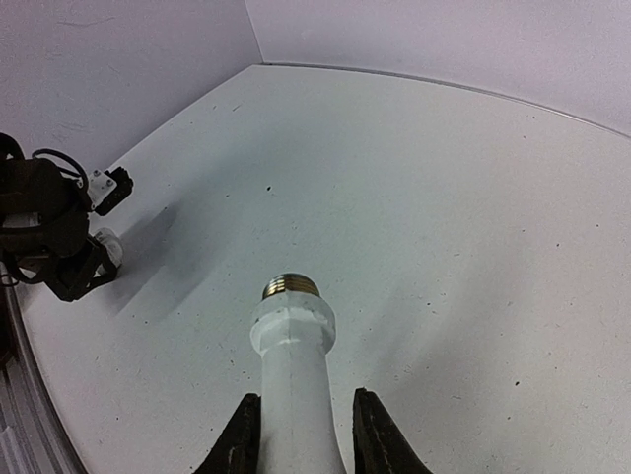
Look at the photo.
**What is the distance between the camera and the spot at pixel x=125, y=223? Answer in m. Round it.**
0.44 m

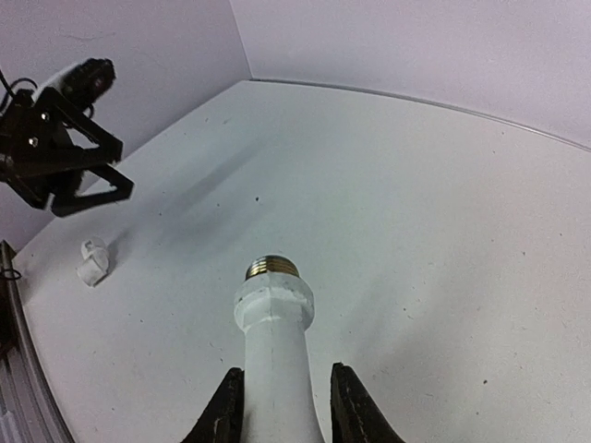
**What is the distance between the camera and the spot at pixel x=23, y=166? Answer in m. Round it.**
0.16 m

